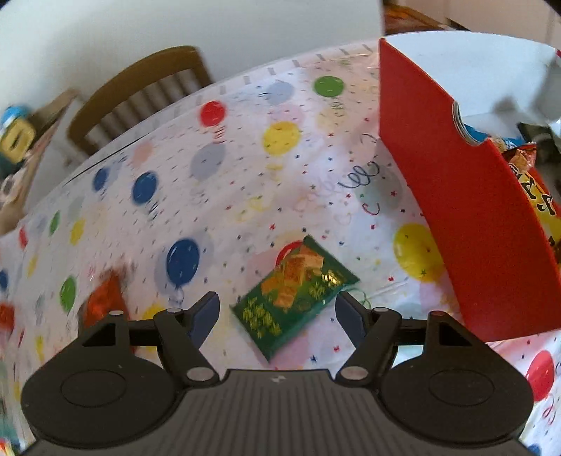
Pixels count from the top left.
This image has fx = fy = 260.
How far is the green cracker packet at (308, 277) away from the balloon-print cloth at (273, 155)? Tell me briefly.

Roughly 0.132m in a straight line.

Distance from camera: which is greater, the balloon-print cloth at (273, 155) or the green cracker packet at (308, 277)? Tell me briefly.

The more distant is the balloon-print cloth.

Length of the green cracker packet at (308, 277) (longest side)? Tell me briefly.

It's 0.082m long.

